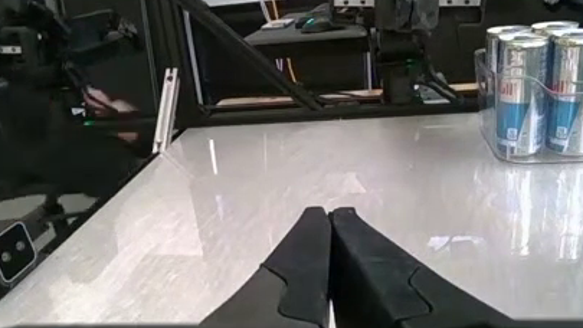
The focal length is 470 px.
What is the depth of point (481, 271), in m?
0.371
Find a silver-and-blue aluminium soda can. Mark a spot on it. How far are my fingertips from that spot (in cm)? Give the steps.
Where the fingertips would meet: at (333, 226), depth ≈ 10.9 cm
Silver-and-blue aluminium soda can: at (524, 46), depth ≈ 52.9 cm
Ahead = object depth - fingertip depth = 52.9 - 10.9 = 42.0 cm
Right of the fingertips ≈ 25.8 cm
Down from the fingertips ≈ -13.2 cm
Distance = √(ahead² + right² + down²) = √(42.0² + 25.8² + (-13.2)²) = 51.0 cm
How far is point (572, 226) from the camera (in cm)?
41.2
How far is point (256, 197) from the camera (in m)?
0.541
